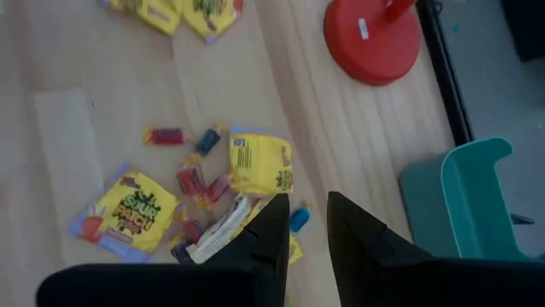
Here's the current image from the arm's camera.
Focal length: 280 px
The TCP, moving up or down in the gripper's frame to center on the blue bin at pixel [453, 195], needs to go 14.7 centimeters down.
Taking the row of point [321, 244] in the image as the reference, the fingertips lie above it.
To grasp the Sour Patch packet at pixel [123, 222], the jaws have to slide left.
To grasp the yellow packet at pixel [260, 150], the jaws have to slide left.
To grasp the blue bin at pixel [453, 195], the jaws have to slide right.
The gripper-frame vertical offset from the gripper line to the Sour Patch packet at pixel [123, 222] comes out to 9.3 centimeters down.
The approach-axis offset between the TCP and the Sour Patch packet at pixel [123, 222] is 12.3 centimeters.
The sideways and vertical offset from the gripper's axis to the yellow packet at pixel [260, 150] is 2.7 centimeters left and 5.0 centimeters down.
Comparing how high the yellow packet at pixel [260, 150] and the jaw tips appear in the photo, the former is higher.
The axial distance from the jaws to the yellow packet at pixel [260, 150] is 19.9 centimeters.
